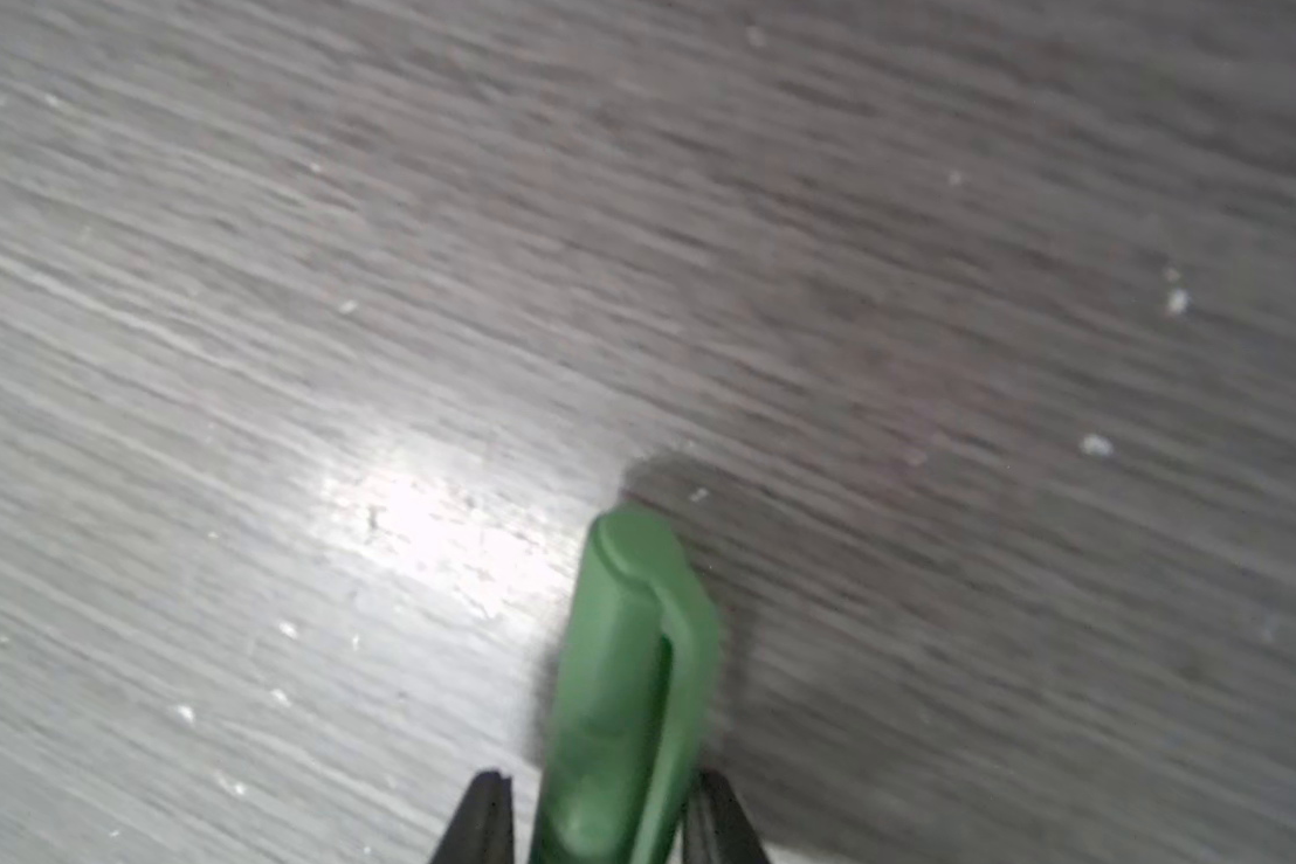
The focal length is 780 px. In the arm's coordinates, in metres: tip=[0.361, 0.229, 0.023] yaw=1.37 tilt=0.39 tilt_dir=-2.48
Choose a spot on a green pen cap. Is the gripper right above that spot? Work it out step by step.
Green pen cap: pixel (641, 652)
Going straight down, the gripper lands at: (593, 809)
Offset right in the image ≈ 0.007 m
Offset up in the image ≈ 0.023 m
Image right, in the arm's axes = (cos(yaw), sin(yaw)) = (cos(1.37), sin(1.37)) = (0.199, 0.980)
Image up, in the arm's axes = (-sin(yaw), cos(yaw)) = (-0.980, 0.199)
Move = offset right × image right + offset up × image up = 0.007 × (0.199, 0.980) + 0.023 × (-0.980, 0.199) = (-0.021, 0.011) m
Target = tip + move = (0.361, 0.229) + (-0.021, 0.011) = (0.340, 0.240) m
Length of the move = √((-0.021)² + 0.011²) = 0.024 m
Lined up (within 0.02 m)? 0.024 ≥ 0.02, so no
